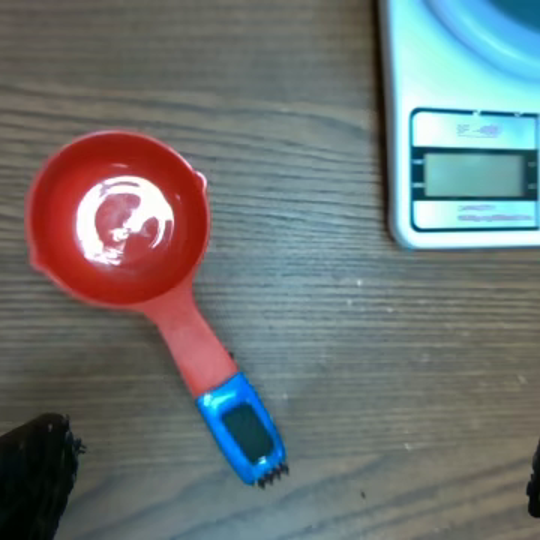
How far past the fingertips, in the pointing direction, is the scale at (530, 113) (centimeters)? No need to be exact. 17
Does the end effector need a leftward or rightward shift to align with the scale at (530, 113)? right
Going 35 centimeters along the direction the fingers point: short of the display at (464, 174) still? Nope.
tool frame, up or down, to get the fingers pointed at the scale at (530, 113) up
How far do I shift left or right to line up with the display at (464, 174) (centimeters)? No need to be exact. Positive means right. 7
